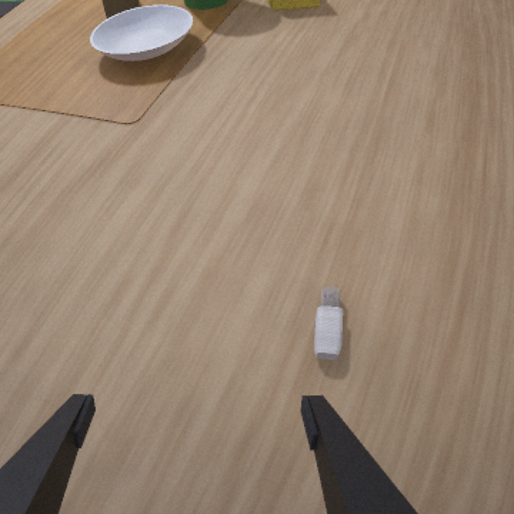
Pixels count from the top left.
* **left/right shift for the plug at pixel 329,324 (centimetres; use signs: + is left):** -7.6
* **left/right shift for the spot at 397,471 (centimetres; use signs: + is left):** -11.1
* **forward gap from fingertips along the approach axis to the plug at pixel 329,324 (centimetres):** 8.9
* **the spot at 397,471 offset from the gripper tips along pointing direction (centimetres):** 2.3
